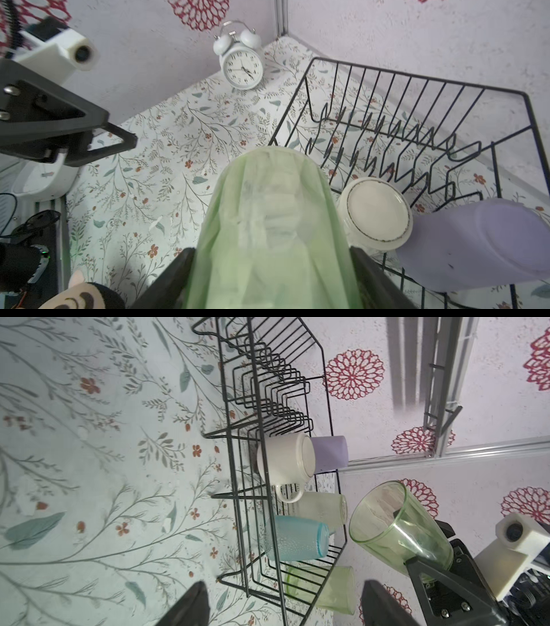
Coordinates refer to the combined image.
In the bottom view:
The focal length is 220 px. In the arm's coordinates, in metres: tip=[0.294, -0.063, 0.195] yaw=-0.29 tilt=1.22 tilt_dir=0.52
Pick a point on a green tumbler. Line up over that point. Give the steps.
Green tumbler: pixel (398, 530)
Spot straight below the gripper: (71, 565)
Error right in the picture ≈ 0.166 m
Error up in the picture ≈ 0.024 m
Picture right, in the arm's axes = (cos(yaw), sin(yaw)) = (cos(-0.29), sin(-0.29)) = (0.958, -0.286)
Picture up, in the arm's axes = (-sin(yaw), cos(yaw)) = (0.286, 0.958)
Move = error right × picture right + error up × picture up = 0.166 × (0.958, -0.286) + 0.024 × (0.286, 0.958) = (0.166, -0.024) m
Goal = tip + move = (0.294, -0.063) + (0.166, -0.024) = (0.460, -0.087) m
Length of the move = √(0.166² + (-0.024)²) = 0.168 m
Lined up before moving (within 0.02 m)? 0.168 ≥ 0.02, so no
